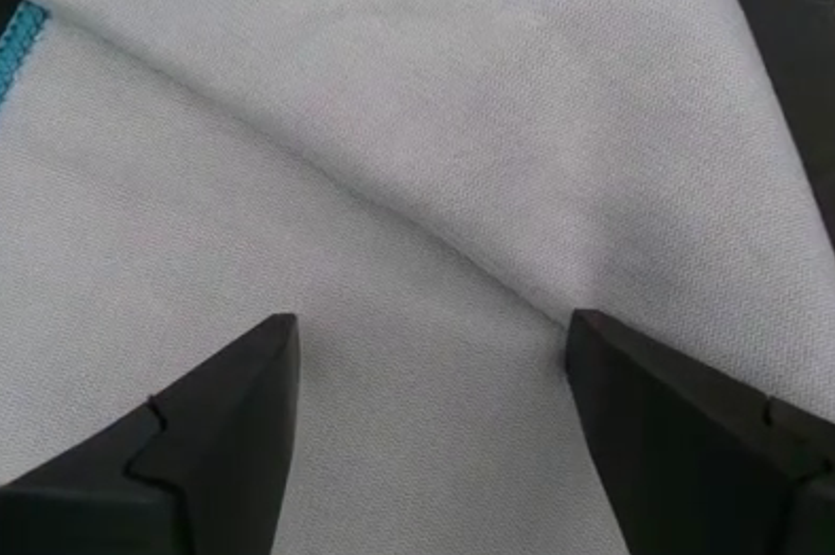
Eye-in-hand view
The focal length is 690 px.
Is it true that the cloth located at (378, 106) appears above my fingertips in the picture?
Yes.
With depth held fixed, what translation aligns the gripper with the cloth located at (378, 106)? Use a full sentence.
For the TCP to aim directly at the cloth, the required in-plane correction is 1.0 cm to the left and 3.5 cm up.
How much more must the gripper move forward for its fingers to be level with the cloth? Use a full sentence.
Looking down the gripper's axis, the fingertips are behind the cloth by 2.2 cm.
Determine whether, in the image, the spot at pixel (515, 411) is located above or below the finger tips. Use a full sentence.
In the image, the spot at pixel (515, 411) is below the finger tips.
